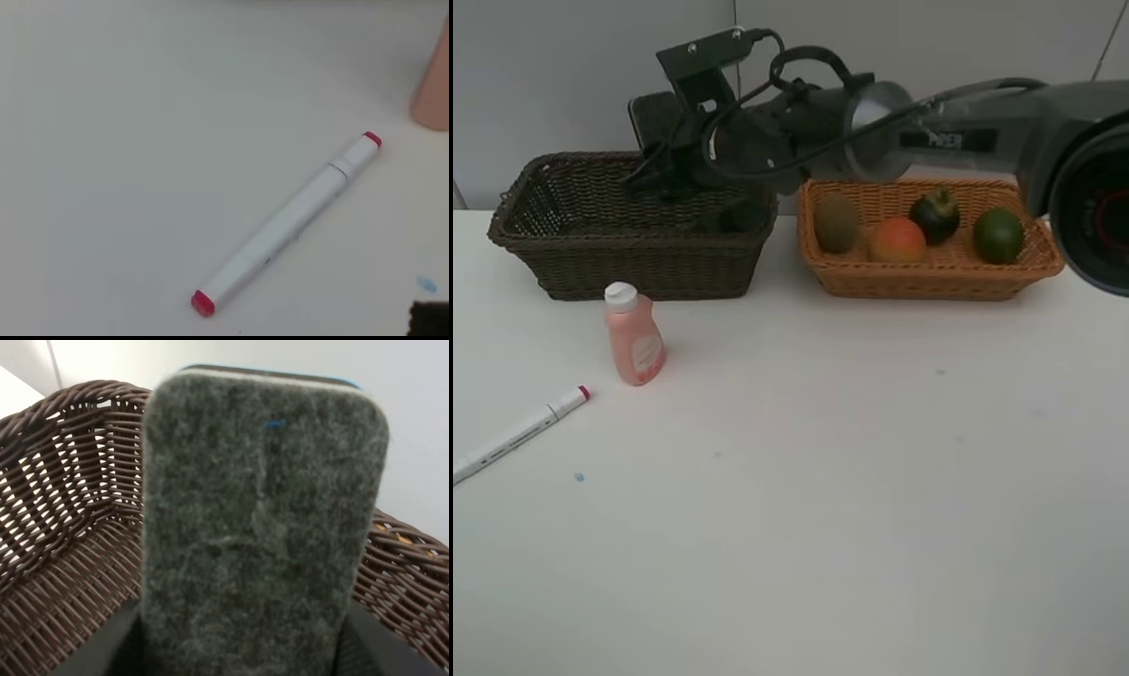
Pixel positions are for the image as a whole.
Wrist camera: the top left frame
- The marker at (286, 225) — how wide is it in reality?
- 1.7 cm
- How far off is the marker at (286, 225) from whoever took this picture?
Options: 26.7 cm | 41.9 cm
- 41.9 cm
